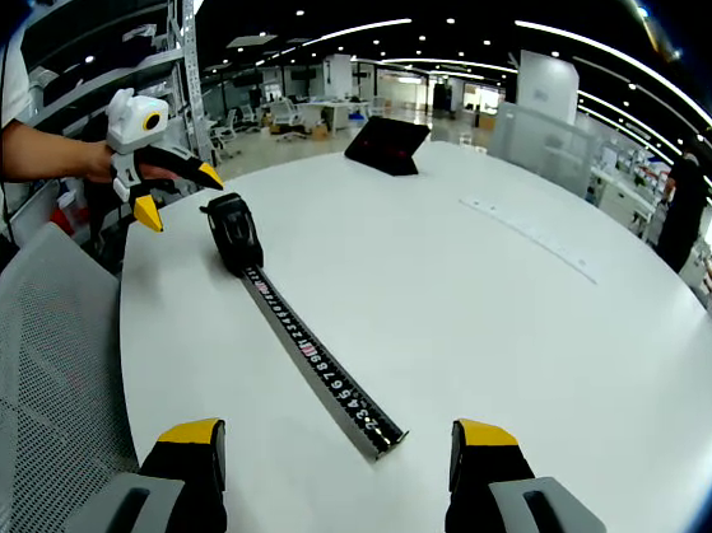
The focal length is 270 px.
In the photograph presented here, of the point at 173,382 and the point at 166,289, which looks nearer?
the point at 173,382

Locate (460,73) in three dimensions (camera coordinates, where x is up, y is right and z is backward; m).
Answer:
(4.333, 2.365, -4.528)

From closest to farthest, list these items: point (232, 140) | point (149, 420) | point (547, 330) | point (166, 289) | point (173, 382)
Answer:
point (149, 420) < point (173, 382) < point (547, 330) < point (166, 289) < point (232, 140)

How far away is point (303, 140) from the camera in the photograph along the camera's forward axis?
3995 mm

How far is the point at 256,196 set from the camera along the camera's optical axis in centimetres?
48.0

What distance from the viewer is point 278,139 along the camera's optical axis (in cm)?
415.4

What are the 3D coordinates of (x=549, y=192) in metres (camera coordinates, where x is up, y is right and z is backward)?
(0.211, 0.528, -0.578)

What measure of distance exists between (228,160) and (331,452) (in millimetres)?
4042

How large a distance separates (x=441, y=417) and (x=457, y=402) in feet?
0.06

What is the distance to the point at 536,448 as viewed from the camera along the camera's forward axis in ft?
0.46

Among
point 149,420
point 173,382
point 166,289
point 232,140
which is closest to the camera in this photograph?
point 149,420

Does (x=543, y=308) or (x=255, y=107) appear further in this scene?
(x=255, y=107)

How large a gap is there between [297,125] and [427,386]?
503.1 cm

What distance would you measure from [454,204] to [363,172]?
0.701 ft

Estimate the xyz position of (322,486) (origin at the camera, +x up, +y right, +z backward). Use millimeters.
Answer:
(-141, -19, -130)

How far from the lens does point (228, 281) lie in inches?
11.16

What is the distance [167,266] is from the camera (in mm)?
312

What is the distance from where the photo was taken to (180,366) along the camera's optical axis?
19.2 centimetres

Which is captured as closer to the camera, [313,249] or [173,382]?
[173,382]

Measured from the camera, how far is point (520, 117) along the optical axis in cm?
83.4

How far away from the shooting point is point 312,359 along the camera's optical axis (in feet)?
0.66

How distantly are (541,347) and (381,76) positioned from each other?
6497mm

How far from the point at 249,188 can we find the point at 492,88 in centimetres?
611.0
